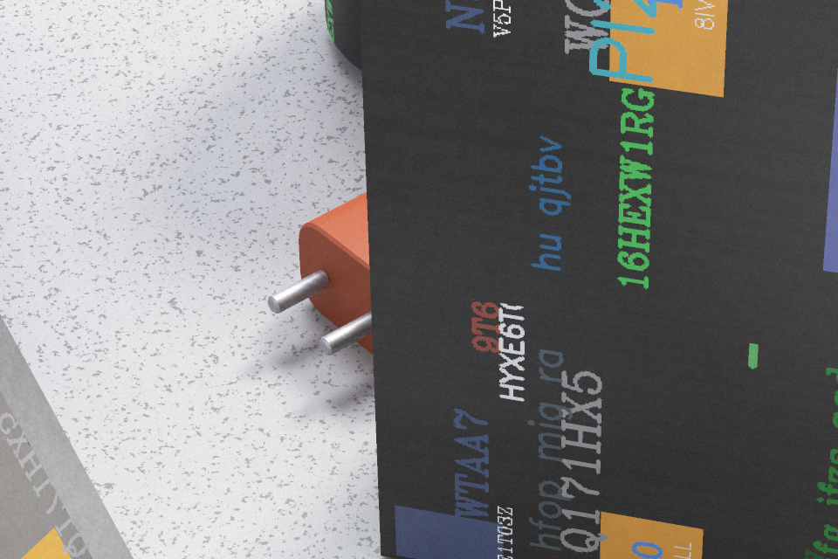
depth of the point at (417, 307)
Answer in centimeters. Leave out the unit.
65.7
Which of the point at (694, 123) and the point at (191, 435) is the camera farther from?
point at (191, 435)
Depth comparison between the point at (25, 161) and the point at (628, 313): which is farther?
point at (25, 161)
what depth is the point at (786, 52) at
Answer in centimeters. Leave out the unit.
59.5
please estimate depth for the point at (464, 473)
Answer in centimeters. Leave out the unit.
68.2
